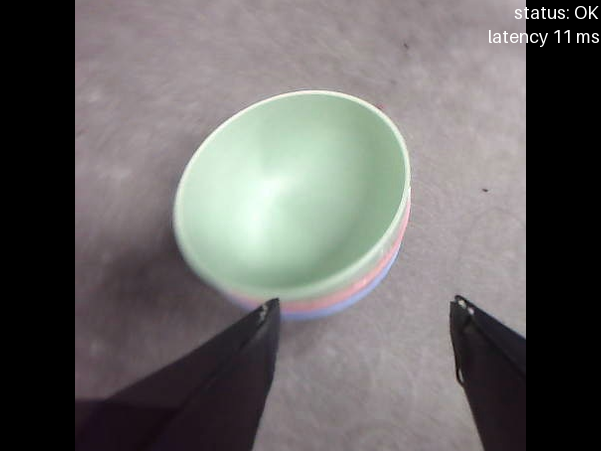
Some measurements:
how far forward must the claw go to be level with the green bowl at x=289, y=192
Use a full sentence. Along where the gripper points, the separation between its tips and the green bowl at x=289, y=192 is 9.0 inches.
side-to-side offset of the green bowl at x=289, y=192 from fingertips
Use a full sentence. To be in line with the green bowl at x=289, y=192, the fingertips should slide 2.4 inches left.
